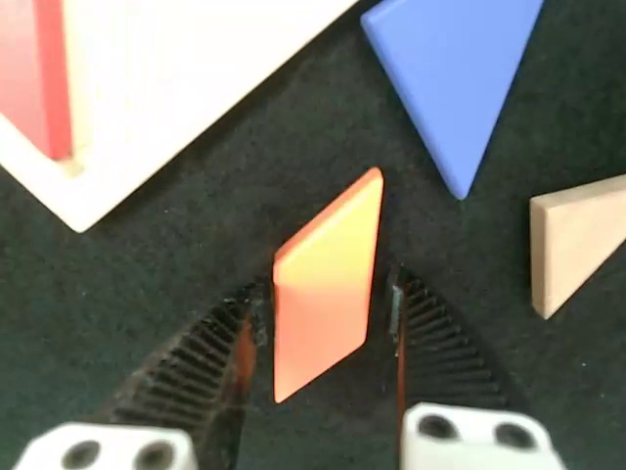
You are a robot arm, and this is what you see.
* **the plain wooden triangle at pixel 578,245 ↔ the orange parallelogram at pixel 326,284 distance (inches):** 2.6
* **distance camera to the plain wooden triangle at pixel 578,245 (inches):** 4.5
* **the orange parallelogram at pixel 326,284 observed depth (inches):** 4.6
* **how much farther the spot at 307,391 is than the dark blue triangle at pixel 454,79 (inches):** 2.0
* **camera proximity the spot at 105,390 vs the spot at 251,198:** spot at 251,198
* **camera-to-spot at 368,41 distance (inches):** 3.9
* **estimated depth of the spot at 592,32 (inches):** 4.0
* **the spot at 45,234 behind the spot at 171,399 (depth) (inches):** 1.3
